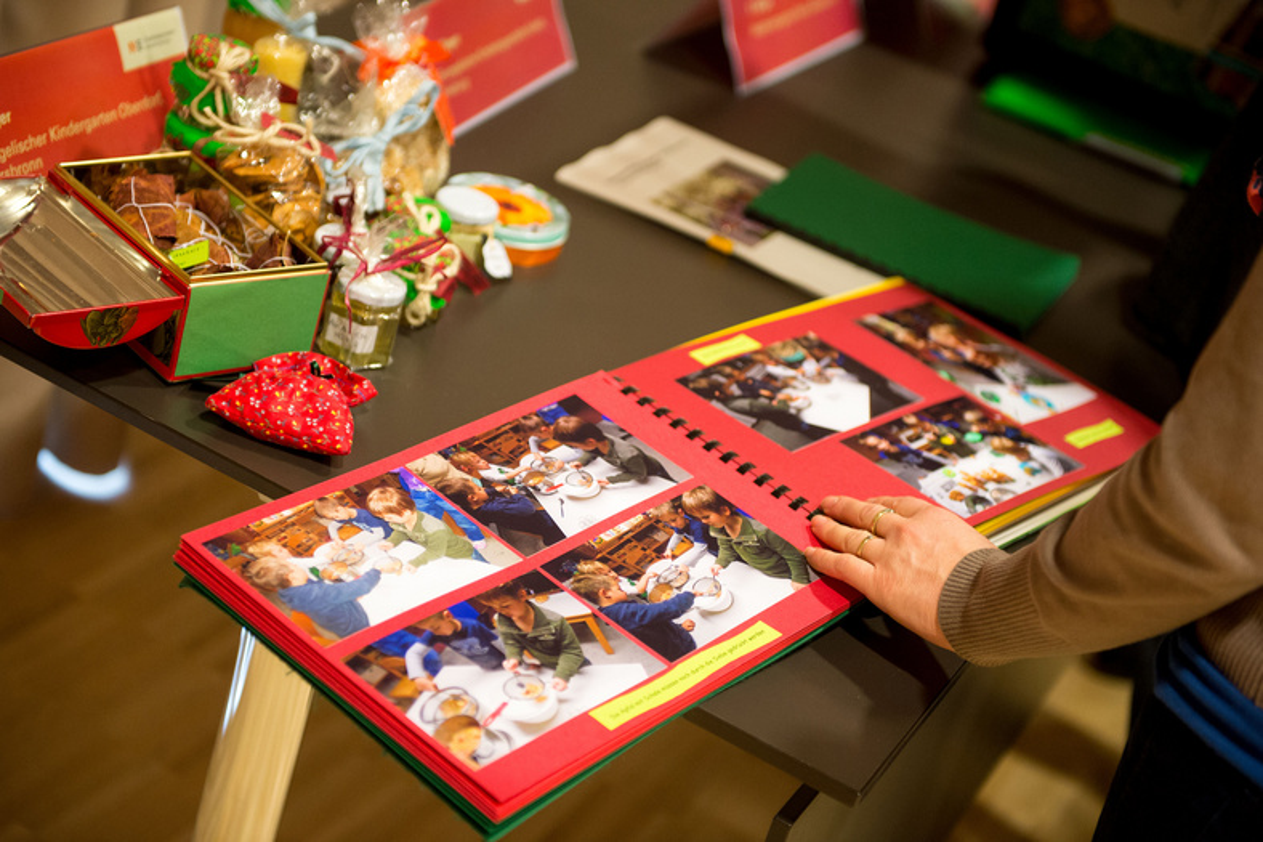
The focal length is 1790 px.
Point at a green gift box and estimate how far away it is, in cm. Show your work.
Location: (217, 297)
Opposite edges: (69, 162), (284, 352)
Size in the image = sqrt((284 - 69)^2 + (352 - 162)^2) = 287 px
Real size: about 18.5 cm
Distance from the camera = focal length * real size / size in the image = 1790 * 18.5 / 287 = 115.4 cm
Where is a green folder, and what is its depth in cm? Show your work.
Location: (915, 241)
Opposite edges: (765, 190), (1060, 295)
Size in the image = sqrt((1060 - 765)^2 + (295 - 190)^2) = 313 px
Real size: about 27.4 cm
Distance from the camera = focal length * real size / size in the image = 1790 * 27.4 / 313 = 156.7 cm
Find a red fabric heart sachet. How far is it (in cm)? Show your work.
Location: (295, 401)
Opposite edges: (207, 398), (372, 396)
Size in the image = sqrt((372 - 207)^2 + (398 - 396)^2) = 165 px
Real size: about 10.5 cm
Distance from the camera = focal length * real size / size in the image = 1790 * 10.5 / 165 = 113.9 cm
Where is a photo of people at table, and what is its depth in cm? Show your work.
Location: (504, 667)
Opposite edges: (366, 680), (661, 664)
Size in the image = sqrt((661 - 366)^2 + (680 - 664)^2) = 295 px
Real size: about 16.8 cm
Distance from the camera = focal length * real size / size in the image = 1790 * 16.8 / 295 = 101.9 cm
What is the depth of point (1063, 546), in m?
1.039
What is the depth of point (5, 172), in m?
1.195
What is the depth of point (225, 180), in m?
1.214
